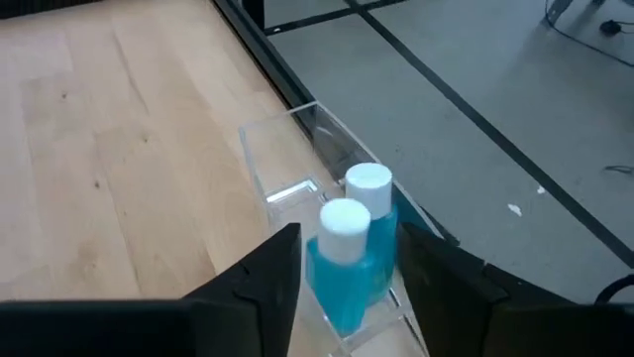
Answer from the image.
The distance from the camera to the spot at 536,218 is 48.8 inches.
The direct distance between the spot at 194,106 and the spot at 545,176 works out to 60.0 inches.
In this image, the depth of the spot at 76,108 is roughly 11.1 inches.
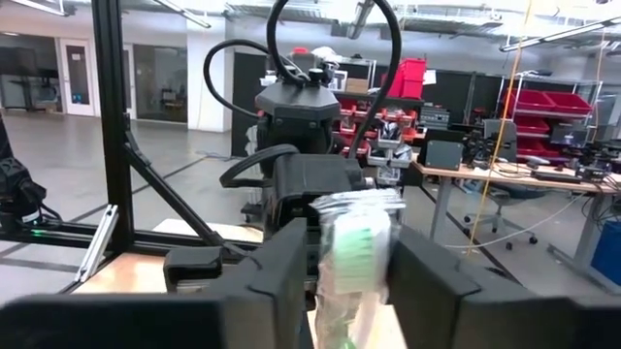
The distance from the camera to the spot at 317,180 is 7.7 inches.
The direct distance between the spot at 317,180 and the spot at 551,98 works out to 217.3 inches.
In this image, the depth of the spot at 68,200 is roughly 112.5 inches.
